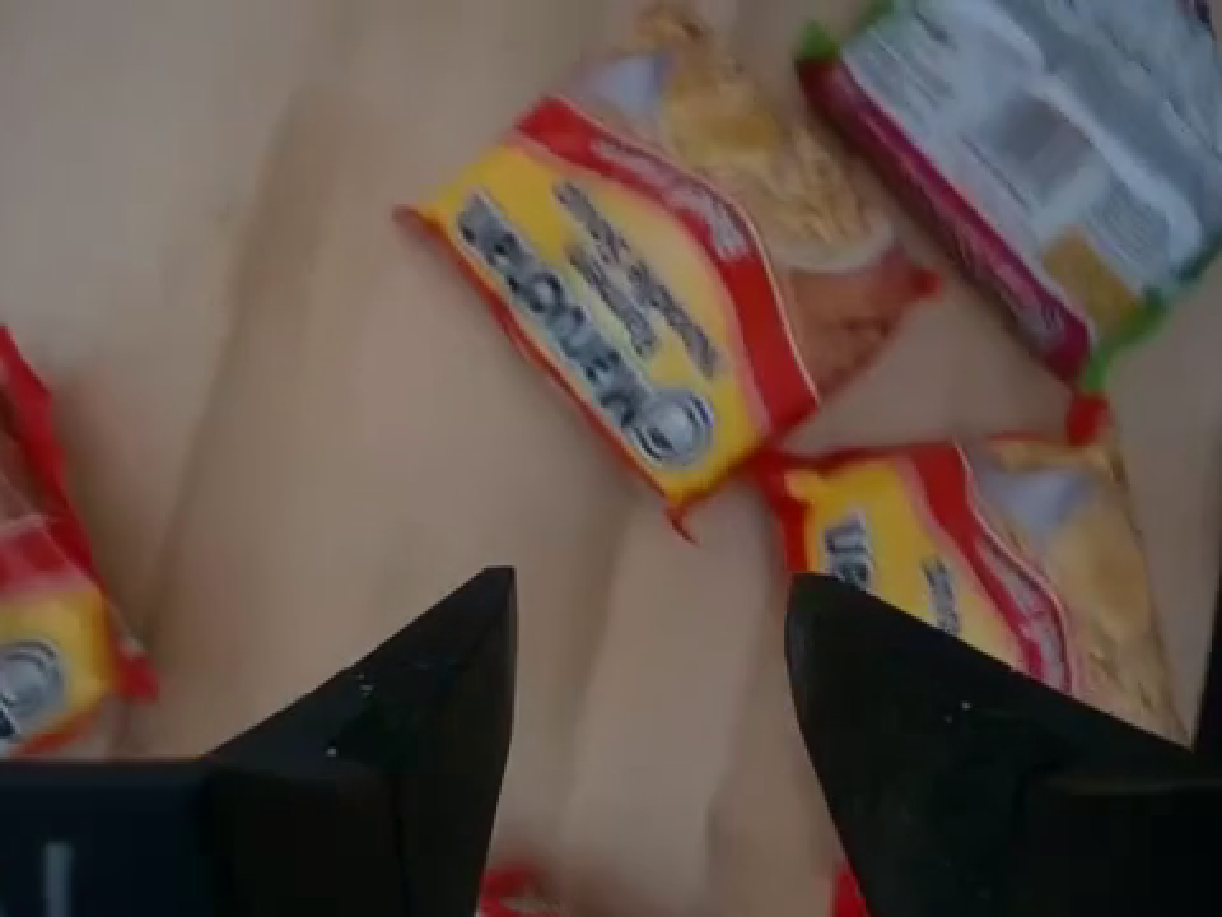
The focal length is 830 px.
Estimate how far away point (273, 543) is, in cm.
26.0
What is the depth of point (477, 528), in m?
0.263
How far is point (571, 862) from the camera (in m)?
0.259
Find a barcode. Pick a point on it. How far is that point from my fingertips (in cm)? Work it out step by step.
Where the fingertips would meet: at (662, 609), depth ~ 11.0 cm
Barcode: at (1029, 143), depth ~ 24.7 cm
Ahead = object depth - fingertip depth = 24.7 - 11.0 = 13.7 cm
Right of the fingertips ~ 12.4 cm
Down from the fingertips ~ -11.6 cm
Total distance = sqrt(ahead**2 + right**2 + down**2) = sqrt(13.7**2 + 12.4**2 + (-11.6)**2) = 21.8 cm
